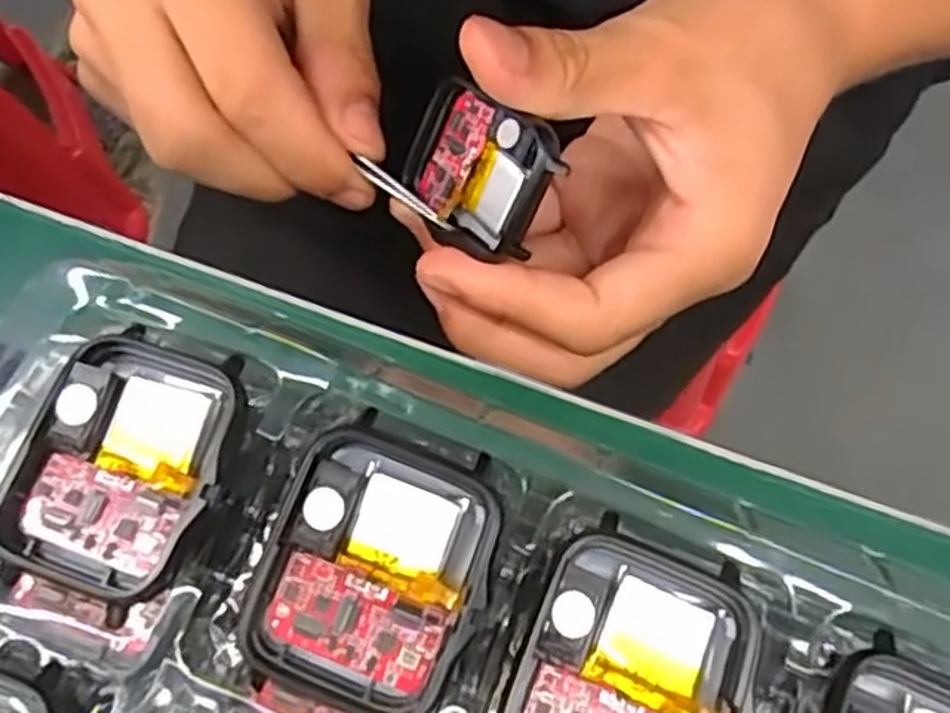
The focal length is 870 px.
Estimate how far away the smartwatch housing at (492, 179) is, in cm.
21.5
